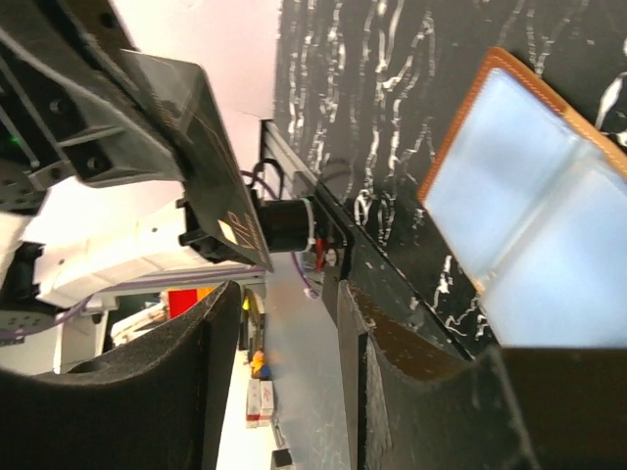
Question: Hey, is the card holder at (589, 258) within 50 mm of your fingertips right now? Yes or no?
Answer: no

